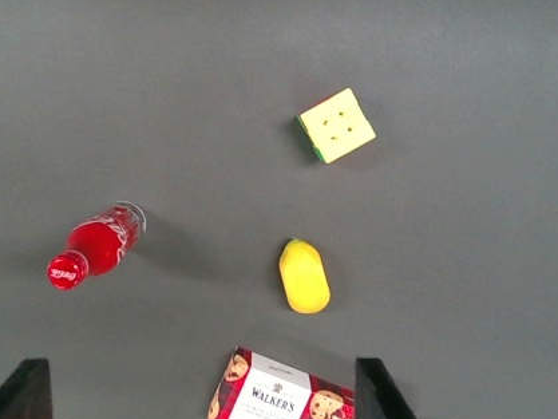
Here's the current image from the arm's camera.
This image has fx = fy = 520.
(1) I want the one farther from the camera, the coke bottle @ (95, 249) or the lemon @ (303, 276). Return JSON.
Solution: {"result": "lemon"}
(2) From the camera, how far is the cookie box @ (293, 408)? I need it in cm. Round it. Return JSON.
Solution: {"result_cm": 59}
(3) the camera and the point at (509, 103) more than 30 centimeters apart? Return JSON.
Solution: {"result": true}
